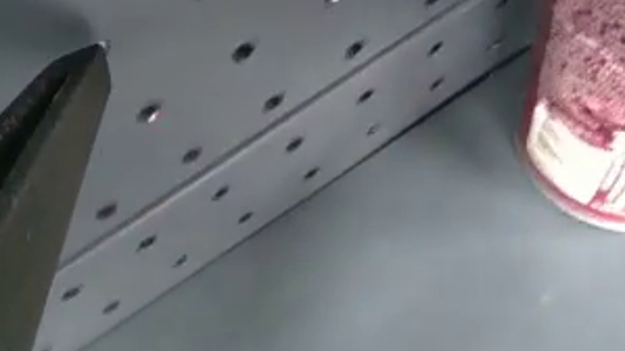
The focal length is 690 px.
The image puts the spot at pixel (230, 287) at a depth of 228 millimeters.
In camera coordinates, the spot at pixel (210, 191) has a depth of 196 millimeters.
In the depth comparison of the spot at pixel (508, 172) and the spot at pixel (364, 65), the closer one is the spot at pixel (364, 65).
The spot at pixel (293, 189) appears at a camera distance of 224 millimeters.
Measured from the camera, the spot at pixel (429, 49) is 203 millimeters away.
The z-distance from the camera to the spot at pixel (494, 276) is 218 millimeters.
